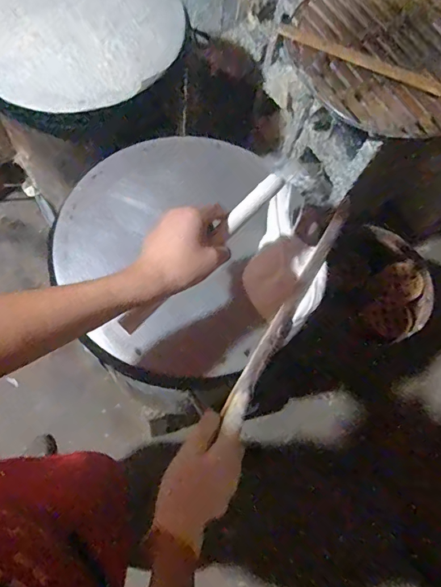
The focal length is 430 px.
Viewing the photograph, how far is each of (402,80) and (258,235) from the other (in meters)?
0.436

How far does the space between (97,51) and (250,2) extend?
0.504 m

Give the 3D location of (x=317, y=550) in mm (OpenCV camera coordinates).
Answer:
(270, 732, 1248)

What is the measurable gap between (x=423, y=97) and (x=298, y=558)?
119.0 centimetres

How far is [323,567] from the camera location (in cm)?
121.6

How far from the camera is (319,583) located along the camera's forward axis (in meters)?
1.190

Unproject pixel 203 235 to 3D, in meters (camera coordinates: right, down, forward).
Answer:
(-0.018, -0.057, 0.429)

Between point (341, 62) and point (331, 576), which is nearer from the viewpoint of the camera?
point (341, 62)

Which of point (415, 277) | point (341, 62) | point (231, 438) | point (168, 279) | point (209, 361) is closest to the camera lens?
point (168, 279)

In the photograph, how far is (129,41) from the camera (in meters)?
0.723

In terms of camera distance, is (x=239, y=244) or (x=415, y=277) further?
(x=415, y=277)

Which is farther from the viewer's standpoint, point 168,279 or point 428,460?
point 428,460

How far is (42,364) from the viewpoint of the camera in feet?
4.131

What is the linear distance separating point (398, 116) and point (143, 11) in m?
0.468

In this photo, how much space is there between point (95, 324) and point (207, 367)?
21.0 centimetres

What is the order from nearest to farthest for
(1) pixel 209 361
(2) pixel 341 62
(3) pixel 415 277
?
(1) pixel 209 361
(2) pixel 341 62
(3) pixel 415 277

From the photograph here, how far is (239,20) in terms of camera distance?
109.0 cm

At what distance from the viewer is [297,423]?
1.397 meters

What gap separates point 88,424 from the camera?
1238 mm

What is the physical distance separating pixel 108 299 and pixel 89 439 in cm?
100.4

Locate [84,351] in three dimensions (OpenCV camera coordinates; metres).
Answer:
(-0.418, 0.178, 1.283)

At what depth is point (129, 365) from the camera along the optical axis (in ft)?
1.765

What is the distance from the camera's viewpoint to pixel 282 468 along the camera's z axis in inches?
53.98
